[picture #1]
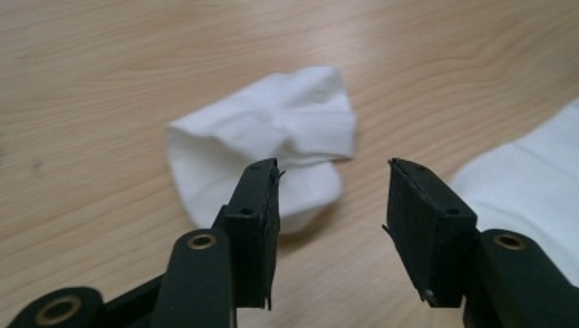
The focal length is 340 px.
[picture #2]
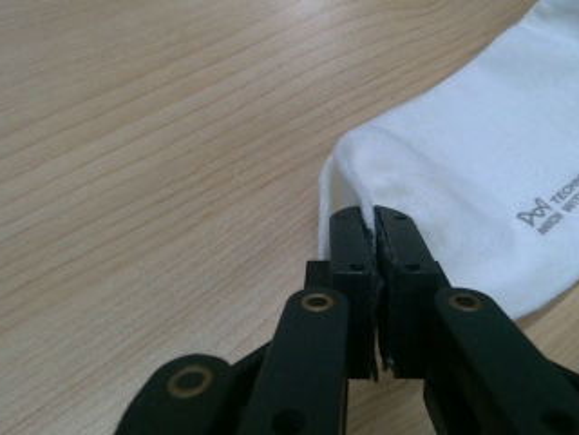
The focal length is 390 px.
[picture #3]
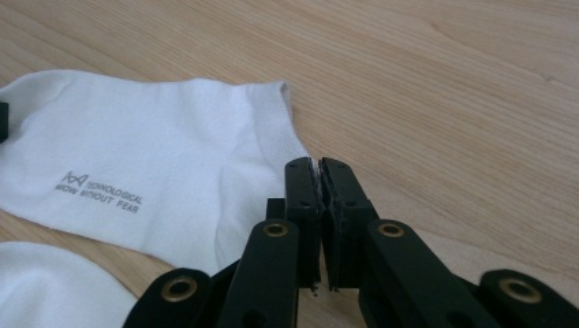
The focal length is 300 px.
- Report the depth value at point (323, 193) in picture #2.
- Approx. 132 mm.
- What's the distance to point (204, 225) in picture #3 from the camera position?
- Approx. 96 mm.
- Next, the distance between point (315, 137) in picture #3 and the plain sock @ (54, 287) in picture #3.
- Approx. 116 mm.
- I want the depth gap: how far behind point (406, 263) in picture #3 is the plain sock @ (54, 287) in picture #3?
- Approx. 51 mm.
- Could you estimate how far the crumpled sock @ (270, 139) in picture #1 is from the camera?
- Approx. 159 mm.
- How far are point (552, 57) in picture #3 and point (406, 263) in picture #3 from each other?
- Approx. 138 mm.
